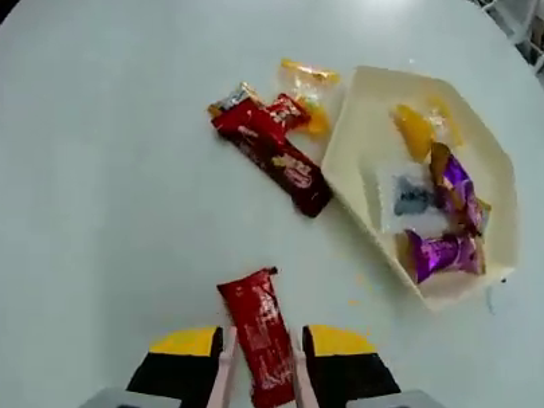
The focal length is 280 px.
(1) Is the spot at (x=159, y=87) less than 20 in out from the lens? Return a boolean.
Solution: True
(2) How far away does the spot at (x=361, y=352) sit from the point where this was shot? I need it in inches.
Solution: Roughly 3.1 in.
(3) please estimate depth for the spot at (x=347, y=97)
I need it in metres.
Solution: Roughly 0.199 m.
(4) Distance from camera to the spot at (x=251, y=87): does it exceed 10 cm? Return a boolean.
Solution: True
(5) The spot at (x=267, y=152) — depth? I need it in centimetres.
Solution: Roughly 18.8 cm.
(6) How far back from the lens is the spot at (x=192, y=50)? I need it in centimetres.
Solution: Roughly 22.7 cm.
